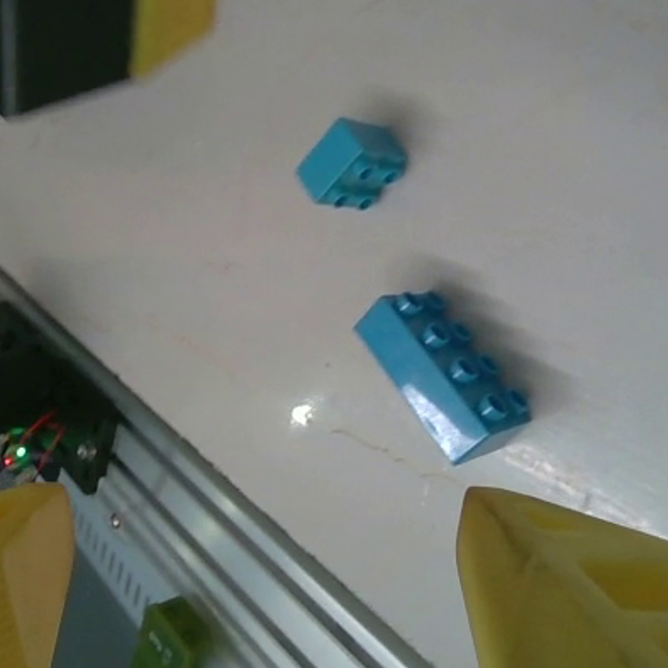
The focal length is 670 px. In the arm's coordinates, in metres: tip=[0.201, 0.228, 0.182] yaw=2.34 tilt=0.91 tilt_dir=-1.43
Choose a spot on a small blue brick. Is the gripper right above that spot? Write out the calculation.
Small blue brick: pixel (450, 384)
Going straight down, the gripper lands at: (648, 391)
Error right in the image ~ -0.054 m
Error up in the image ~ -0.001 m
Image right, in the arm's axes = (cos(yaw), sin(yaw)) = (cos(2.34), sin(2.34)) = (-0.696, 0.718)
Image up, in the arm's axes = (-sin(yaw), cos(yaw)) = (-0.718, -0.696)
Move = error right * image right + error up * image up = -0.054 * (-0.696, 0.718) + (-0.001) * (-0.718, -0.696) = (0.038, -0.038) m
New position = tip + move = (0.201, 0.228) + (0.038, -0.038) = (0.239, 0.190) m
Length of the move = sqrt(0.038**2 + (-0.038)**2) = 0.054 m
Lined up (within 0.02 m)? 0.054 >= 0.02, so no
